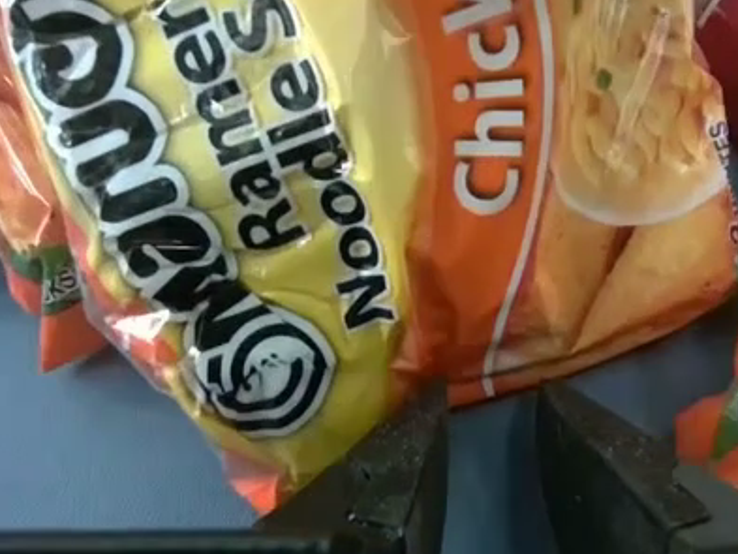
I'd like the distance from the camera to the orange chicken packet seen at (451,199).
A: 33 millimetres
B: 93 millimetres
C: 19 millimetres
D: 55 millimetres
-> B
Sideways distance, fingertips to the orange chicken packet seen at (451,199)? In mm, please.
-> left: 8 millimetres
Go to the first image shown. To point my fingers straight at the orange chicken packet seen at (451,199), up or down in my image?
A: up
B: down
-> A
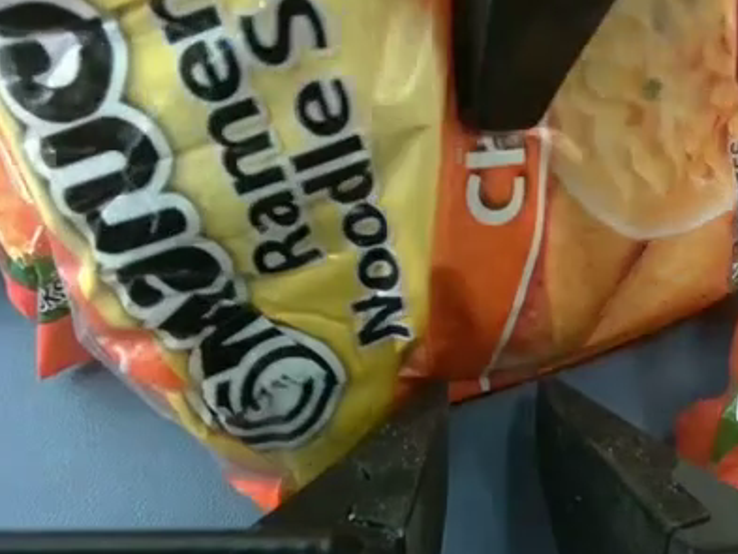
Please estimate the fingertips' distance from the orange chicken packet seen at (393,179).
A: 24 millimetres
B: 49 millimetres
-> B
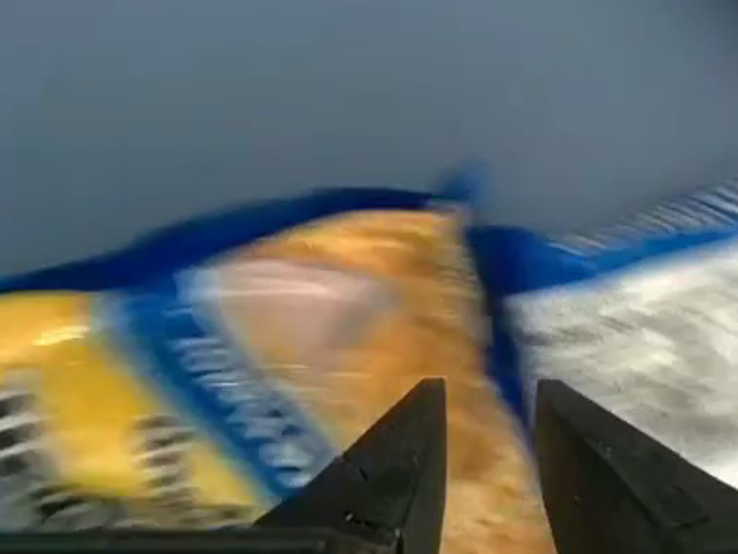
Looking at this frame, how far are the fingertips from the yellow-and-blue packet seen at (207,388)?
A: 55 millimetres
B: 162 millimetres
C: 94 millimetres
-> A
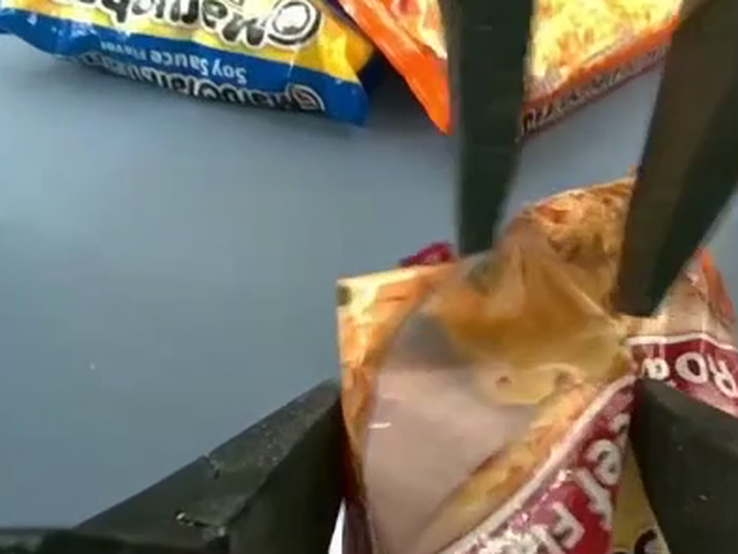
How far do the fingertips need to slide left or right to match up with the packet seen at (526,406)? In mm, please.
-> right: 3 millimetres
